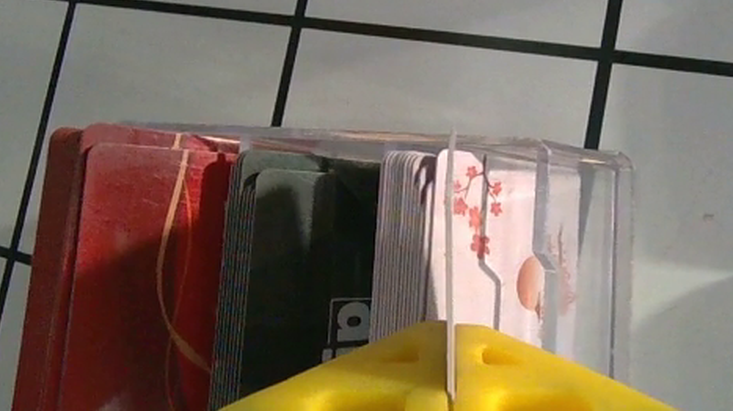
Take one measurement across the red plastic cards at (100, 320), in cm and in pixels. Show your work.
Real size ≈ 3.8 cm
Endpoints: (25, 310), (213, 337)
Size in pixels = √((213 - 25)² + (337 - 310)²) = 190 px
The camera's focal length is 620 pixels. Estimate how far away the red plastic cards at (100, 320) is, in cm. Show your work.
Distance from the camera = focal length · real size / size in pixels = 620 · 3.8 / 190 = 12.4 cm
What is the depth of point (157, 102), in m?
0.219
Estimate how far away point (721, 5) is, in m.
0.167
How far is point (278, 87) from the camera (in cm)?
20.5
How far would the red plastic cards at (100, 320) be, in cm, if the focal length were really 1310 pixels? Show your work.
Distance from the camera = focal length · real size / size in pixels = 1310 · 3.8 / 190 = 26.2 cm
